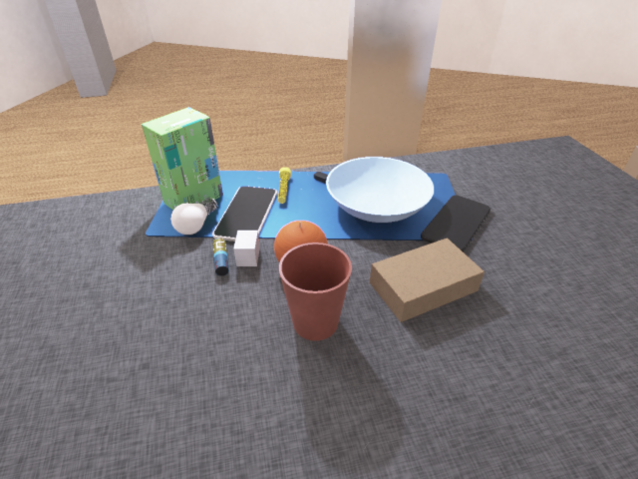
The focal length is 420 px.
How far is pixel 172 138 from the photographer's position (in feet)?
2.224

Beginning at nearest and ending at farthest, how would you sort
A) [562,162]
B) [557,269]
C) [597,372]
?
1. [597,372]
2. [557,269]
3. [562,162]

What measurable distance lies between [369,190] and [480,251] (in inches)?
9.61

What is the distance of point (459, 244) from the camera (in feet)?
2.271

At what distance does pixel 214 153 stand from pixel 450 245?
43.9 centimetres

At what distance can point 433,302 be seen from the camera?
0.588 m

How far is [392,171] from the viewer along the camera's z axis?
0.828 meters

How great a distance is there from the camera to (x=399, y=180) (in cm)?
82.1

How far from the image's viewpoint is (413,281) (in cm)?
58.5

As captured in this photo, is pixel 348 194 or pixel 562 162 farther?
pixel 562 162

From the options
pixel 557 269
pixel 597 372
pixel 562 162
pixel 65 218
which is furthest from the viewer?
pixel 562 162

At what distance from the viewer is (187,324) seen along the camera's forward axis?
0.578 meters

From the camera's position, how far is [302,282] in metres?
0.572

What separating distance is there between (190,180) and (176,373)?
1.165 ft

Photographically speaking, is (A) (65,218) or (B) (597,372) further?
(A) (65,218)

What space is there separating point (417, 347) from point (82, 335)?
45.0 centimetres

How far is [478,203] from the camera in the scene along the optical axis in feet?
2.575

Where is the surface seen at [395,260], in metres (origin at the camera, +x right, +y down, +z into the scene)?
(0.113, 0.032, 0.617)

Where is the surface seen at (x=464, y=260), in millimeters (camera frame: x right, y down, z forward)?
(215, 32, 618)

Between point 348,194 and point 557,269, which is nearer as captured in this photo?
point 557,269

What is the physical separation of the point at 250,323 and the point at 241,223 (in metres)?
0.219

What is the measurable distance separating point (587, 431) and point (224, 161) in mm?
2260

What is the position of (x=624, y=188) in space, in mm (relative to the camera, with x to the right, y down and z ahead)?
(620, -104, 845)
